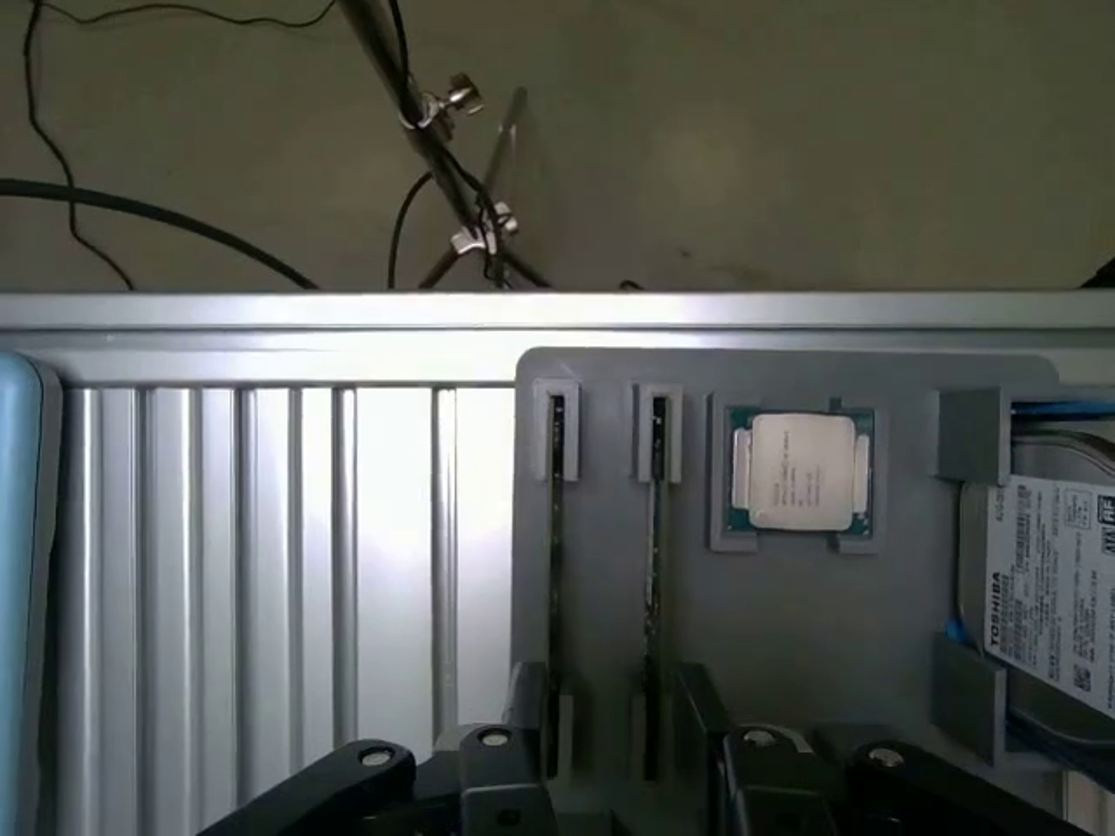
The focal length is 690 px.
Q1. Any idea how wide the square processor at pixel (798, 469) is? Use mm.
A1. Best guess: 51 millimeters.

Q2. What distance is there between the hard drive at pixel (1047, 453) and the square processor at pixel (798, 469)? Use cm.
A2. roughly 7.5 centimeters

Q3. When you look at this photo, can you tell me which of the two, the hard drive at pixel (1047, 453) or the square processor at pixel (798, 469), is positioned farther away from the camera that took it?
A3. The square processor is further.

